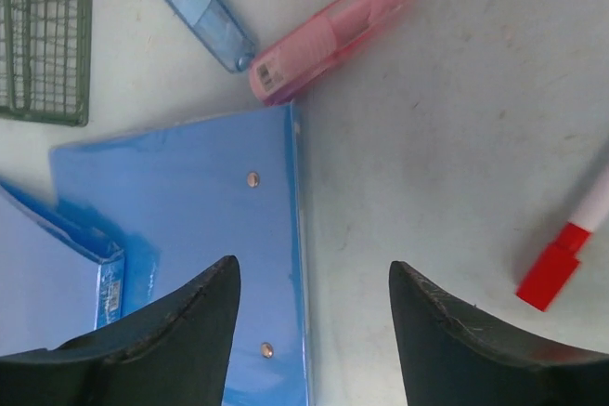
Operator: Turning the photo upside down by flipping it top to bottom, on which side would the blue folder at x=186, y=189 appear, left or right?
Robot: Left
Operator: Would the lens need a longer focus distance for the blue folder than for the red marker cap at x=557, y=264?
Robot: Yes
Operator: To crop the blue folder out of this picture while leaving the red marker cap at x=557, y=264 in, which edge, left or right, should the crop come from?
Robot: Left
Operator: If the camera focused exactly on the red marker cap at x=557, y=264, would the blue folder be blurred because it lies in front of the focus or behind the focus?
Robot: Behind the focus
